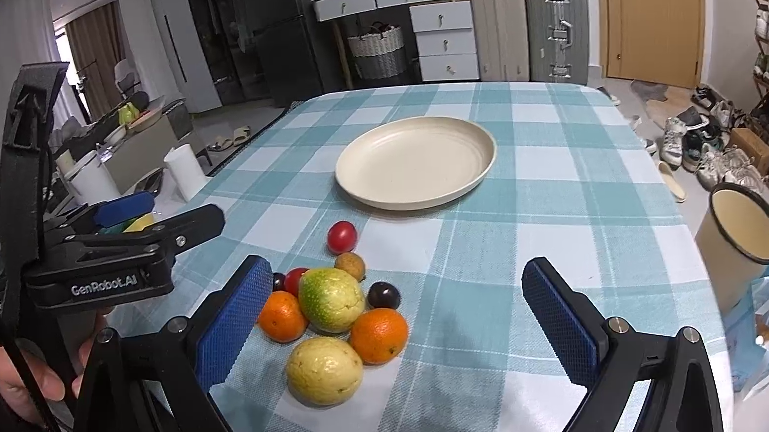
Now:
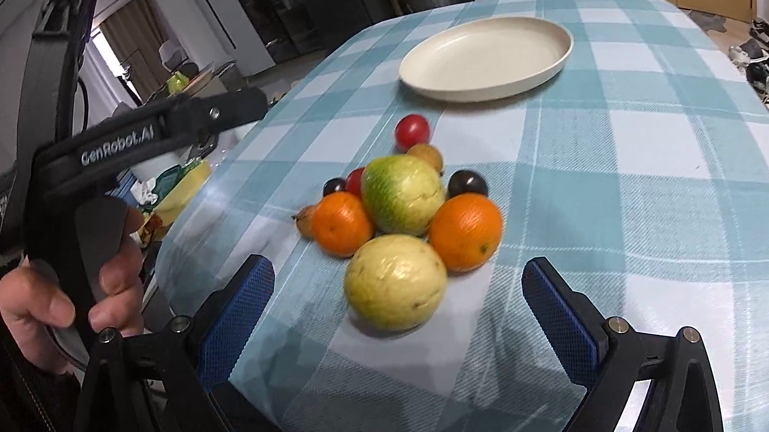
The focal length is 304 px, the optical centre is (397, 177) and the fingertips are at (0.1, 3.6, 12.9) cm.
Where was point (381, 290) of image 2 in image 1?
[316, 379]
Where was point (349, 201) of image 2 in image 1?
[288, 301]
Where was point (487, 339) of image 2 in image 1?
[395, 412]
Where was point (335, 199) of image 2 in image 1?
[277, 298]
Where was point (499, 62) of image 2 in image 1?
[426, 167]
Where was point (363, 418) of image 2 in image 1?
out of view
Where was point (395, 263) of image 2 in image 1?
[325, 361]
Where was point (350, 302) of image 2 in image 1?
[291, 382]
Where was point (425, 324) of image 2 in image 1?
[347, 401]
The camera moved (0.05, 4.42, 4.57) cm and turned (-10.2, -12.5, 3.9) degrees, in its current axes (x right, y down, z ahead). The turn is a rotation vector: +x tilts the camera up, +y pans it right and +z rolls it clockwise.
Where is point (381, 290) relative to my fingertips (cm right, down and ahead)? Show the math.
Same point in image 1: (316, 379)
Lens distortion: too large to triangulate
Estimated depth ≈ 12.2 cm
Right of the camera ≈ -0.7 cm
Down from the camera ≈ 4.8 cm
Offset = (right, down, depth) - fingertips = (-0.7, 4.8, 12.2) - (0.1, 3.6, 12.9) = (-0.8, 1.2, -0.7) cm
Between the fingers? yes
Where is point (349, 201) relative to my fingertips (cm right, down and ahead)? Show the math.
Same point in image 1: (288, 301)
Lens distortion: too large to triangulate
Estimated depth ≈ 18.0 cm
Right of the camera = (x - centre x) * depth / focal length = (349 - 397) * 18.0 / 304 = -2.8 cm
Down from the camera = (y - centre y) * depth / focal length = (201 - 177) * 18.0 / 304 = 1.4 cm
Offset = (right, down, depth) - fingertips = (-2.8, 1.4, 18.0) - (0.1, 3.6, 12.9) = (-2.9, -2.2, 5.1) cm
Between the fingers? no
